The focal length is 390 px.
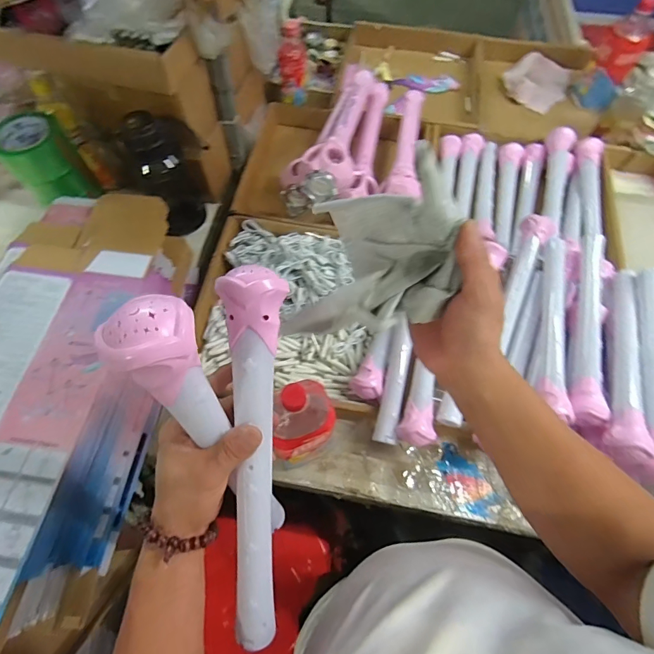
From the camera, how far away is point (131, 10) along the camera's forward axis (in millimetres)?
523

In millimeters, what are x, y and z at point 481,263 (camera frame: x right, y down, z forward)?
(105, -43, 266)

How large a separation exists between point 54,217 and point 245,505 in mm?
614

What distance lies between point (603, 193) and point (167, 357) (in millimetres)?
927

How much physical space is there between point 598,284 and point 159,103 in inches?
31.13

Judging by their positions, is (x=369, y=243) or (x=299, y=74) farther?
(x=299, y=74)

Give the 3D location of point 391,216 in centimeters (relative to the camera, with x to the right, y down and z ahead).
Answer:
(4.7, -8.0, 28.6)

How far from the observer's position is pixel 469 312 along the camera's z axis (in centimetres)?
27.1

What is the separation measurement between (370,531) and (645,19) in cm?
142.2

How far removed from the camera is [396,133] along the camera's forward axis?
0.877m

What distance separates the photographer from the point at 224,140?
77.8cm

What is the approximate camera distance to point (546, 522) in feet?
1.027

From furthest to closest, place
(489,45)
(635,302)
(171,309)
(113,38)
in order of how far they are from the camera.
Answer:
(489,45) → (635,302) → (113,38) → (171,309)

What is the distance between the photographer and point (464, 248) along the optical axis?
0.876 ft

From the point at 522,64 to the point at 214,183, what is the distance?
2.802 feet

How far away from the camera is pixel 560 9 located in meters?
1.192

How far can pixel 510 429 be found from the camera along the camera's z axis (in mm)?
299

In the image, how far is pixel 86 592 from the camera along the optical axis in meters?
0.516

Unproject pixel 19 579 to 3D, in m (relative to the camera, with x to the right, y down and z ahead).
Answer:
(-0.313, 0.257, 0.400)

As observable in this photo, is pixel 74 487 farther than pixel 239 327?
Yes

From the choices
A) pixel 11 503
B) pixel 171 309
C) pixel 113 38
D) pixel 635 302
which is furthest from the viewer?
pixel 635 302

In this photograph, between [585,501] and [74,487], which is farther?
[74,487]

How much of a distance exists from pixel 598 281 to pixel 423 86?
0.715m
